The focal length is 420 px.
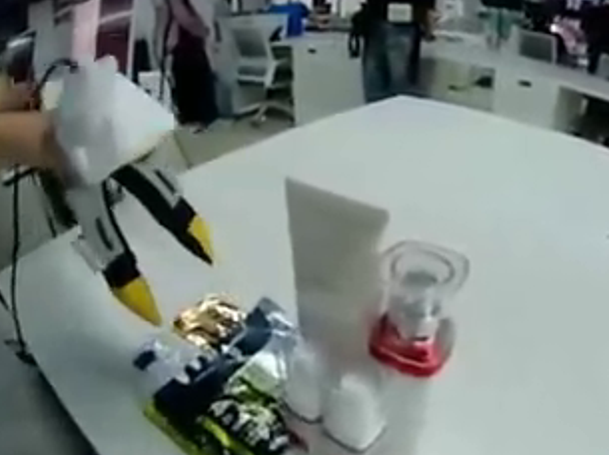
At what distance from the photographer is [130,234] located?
561 mm

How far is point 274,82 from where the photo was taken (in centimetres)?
349.7

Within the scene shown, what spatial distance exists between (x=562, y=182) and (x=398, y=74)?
1.856m

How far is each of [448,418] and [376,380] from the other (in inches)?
5.37

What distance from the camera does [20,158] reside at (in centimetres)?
26.4

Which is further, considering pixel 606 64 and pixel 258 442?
pixel 606 64

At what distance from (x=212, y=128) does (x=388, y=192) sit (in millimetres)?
3131

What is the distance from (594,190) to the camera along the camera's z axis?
0.634 meters

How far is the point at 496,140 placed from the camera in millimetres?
858

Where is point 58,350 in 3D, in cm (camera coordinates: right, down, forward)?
(-25.8, 11.4, 36.6)

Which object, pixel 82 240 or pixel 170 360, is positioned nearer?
pixel 82 240

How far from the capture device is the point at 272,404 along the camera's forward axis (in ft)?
0.979

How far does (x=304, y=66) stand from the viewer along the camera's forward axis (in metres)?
3.051

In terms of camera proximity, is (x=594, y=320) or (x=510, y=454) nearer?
(x=510, y=454)

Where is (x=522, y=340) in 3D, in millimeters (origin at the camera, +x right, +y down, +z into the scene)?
(200, 101, 339)

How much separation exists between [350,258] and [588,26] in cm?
428.6

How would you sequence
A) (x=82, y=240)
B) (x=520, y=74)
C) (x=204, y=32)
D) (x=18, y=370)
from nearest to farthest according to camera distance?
1. (x=82, y=240)
2. (x=18, y=370)
3. (x=520, y=74)
4. (x=204, y=32)

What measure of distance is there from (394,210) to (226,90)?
11.198 feet

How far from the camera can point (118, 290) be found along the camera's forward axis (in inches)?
11.67

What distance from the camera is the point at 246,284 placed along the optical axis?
44.2 centimetres

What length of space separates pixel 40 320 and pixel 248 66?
347.4cm

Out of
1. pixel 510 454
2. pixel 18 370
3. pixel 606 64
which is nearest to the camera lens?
pixel 510 454

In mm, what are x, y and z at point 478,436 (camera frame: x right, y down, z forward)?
(124, 150, 258)
